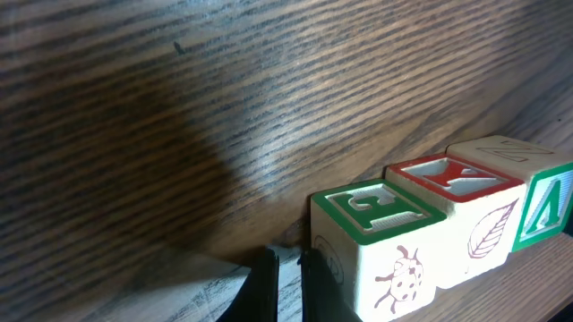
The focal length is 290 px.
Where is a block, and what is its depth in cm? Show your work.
Location: (372, 223)
Endpoints: (322, 252), (436, 248)
Apparent size = √((436 − 322)² + (252 − 248)²) = 114 px
True size ≈ 3.2 cm
Depth = focal length × true size / apparent size = 290 × 3.2 / 114 = 8.1 cm
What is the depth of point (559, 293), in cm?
20.3
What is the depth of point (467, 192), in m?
0.085
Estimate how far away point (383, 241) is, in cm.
7.3
